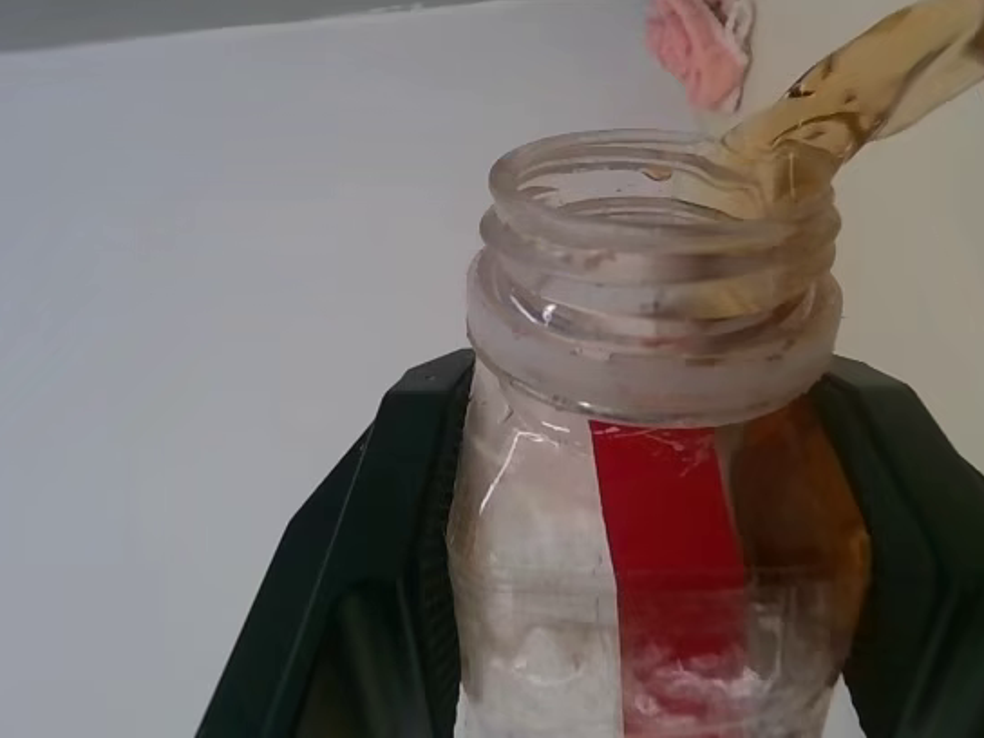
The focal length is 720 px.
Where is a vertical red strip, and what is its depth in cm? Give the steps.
Location: (681, 574)
Edge pixels: (617, 584), (745, 570)
Apparent span = √((745 − 617)² + (584 − 570)²) = 129 px
Real span ≈ 1.1 cm
Distance = focal length × real span / apparent span = 720 × 1.1 / 129 = 6.1 cm
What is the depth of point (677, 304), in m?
0.06
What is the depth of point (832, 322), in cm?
7.2
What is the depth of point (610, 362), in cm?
6.6
